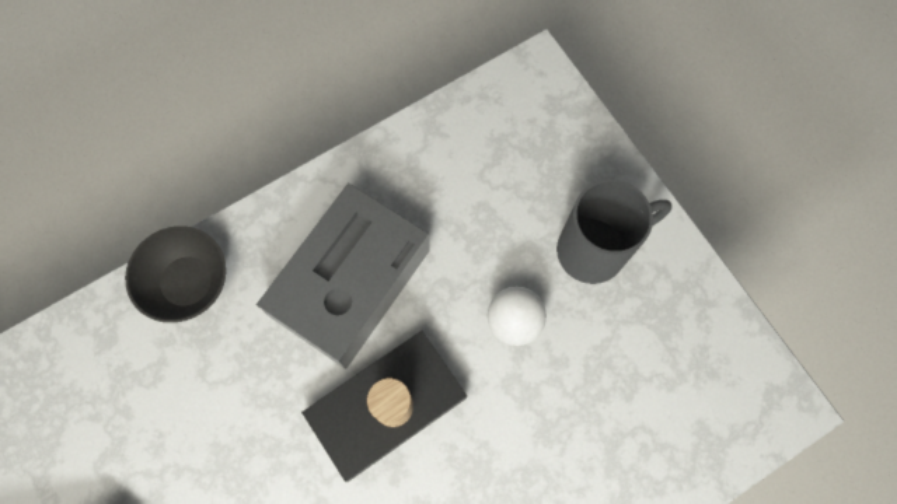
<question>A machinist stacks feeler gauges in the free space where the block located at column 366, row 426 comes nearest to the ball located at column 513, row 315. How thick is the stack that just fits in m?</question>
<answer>0.057 metres</answer>
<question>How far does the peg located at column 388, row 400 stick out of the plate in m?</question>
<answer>0.064 metres</answer>
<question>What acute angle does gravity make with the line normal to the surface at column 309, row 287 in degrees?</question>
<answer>0°</answer>
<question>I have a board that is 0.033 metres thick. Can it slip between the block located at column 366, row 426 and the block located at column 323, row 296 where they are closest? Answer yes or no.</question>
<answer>no</answer>
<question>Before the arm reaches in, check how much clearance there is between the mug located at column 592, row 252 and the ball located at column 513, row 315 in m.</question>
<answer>0.049 metres</answer>
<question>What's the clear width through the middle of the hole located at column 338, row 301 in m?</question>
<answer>0.028 metres</answer>
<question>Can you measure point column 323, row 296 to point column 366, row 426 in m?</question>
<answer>0.133 metres</answer>
